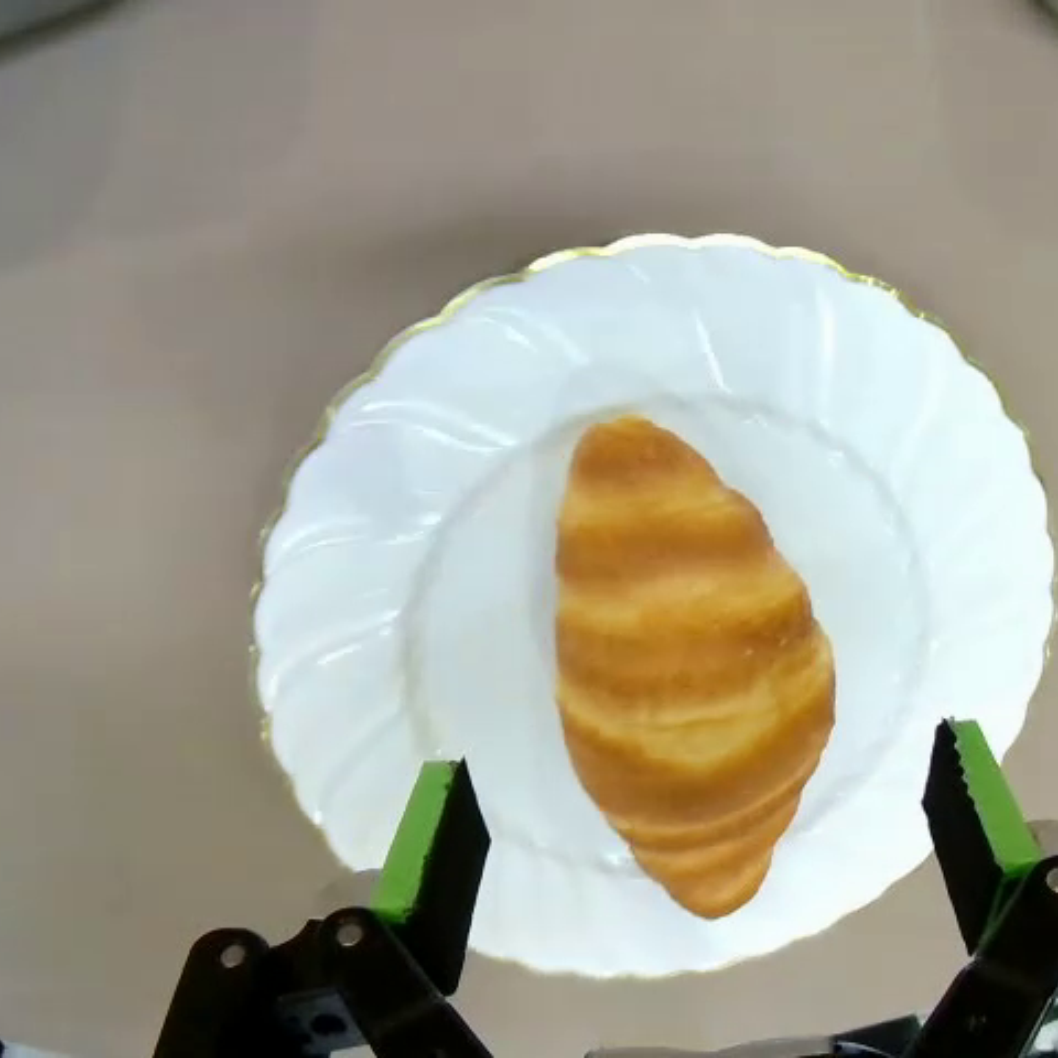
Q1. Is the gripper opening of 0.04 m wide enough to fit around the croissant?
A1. Nope

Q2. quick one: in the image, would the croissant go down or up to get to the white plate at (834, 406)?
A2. Up

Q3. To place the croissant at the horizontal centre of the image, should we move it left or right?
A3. Left

